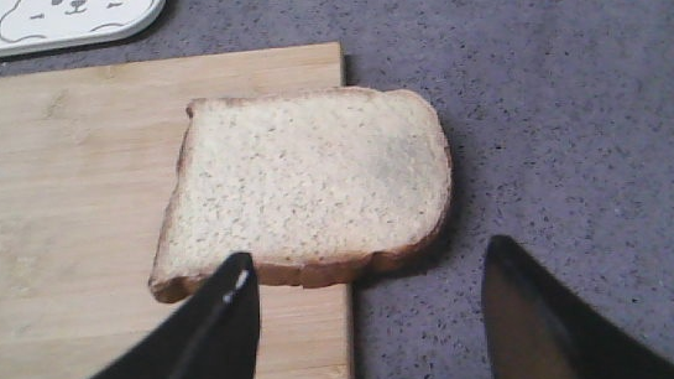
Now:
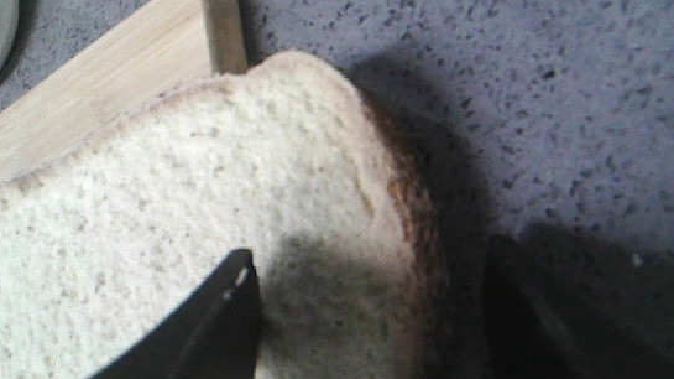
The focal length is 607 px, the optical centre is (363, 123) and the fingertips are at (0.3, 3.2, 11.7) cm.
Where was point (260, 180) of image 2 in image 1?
[383, 133]
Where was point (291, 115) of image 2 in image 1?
[402, 113]
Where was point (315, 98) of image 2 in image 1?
[416, 110]
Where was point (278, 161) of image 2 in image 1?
[393, 128]
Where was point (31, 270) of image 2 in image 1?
[232, 141]
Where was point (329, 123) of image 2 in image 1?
[420, 121]
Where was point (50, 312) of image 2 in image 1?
[245, 161]
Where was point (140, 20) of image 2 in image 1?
[290, 52]
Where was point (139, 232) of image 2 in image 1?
[311, 138]
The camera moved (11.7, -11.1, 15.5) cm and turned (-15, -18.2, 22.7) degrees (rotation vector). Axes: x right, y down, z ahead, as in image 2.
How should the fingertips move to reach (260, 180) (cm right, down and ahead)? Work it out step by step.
In image 1: (383, 133)
Lens distortion: small
Without the rotation = (383, 133) rotated by (15, 18.2, -22.7) degrees = (554, -81)
Disparity in x = 554 − 260 = 294 px
Pixels from centre = 554 − 363 = 191 px
Depth = (focal length × move right − pixels from centre × move ahead) ÷ disparity = (607 × 11.7 − 191 × 15.5) ÷ 294 = (7101.9 − 2960.5) ÷ 294 = 4141.4 ÷ 294 = 14.1 cm
Right of the camera = (x − centre x) × depth ÷ focal length = (260 − 363) × 14.1 ÷ 607 = -2.4 cm
Down from the camera = (y − centre y) × depth ÷ focal length = (180 − 123) × 14.1 ÷ 607 = 1.3 cm
Offset = (right, down, depth) − fingertips = (-2.4, 1.3, 14.1) − (0.3, 3.2, 11.7) = (-2.7, -1.9, 2.4) cm
Is that point where the fingertips would close? no
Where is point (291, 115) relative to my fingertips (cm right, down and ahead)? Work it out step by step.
In image 1: (402, 113)
Lens distortion: small
Without the rotation = (402, 113) rotated by (15, 18.2, -22.7) degrees = (567, -112)
Disparity in x = 567 − 291 = 276 px
Pixels from centre = 567 − 363 = 204 px
Depth = (focal length × move right − pixels from centre × move ahead) ÷ disparity = (607 × 11.7 − 204 × 15.5) ÷ 276 = (7101.9 − 3162) ÷ 276 = 3939.9 ÷ 276 = 14.3 cm
Right of the camera = (x − centre x) × depth ÷ focal length = (291 − 363) × 14.3 ÷ 607 = -1.7 cm
Down from the camera = (y − centre y) × depth ÷ focal length = (115 − 123) × 14.3 ÷ 607 = -0.2 cm
Offset = (right, down, depth) − fingertips = (-1.7, -0.2, 14.3) − (0.3, 3.2, 11.7) = (-2.0, -3.4, 2.6) cm
Is that point where the fingertips would close? no
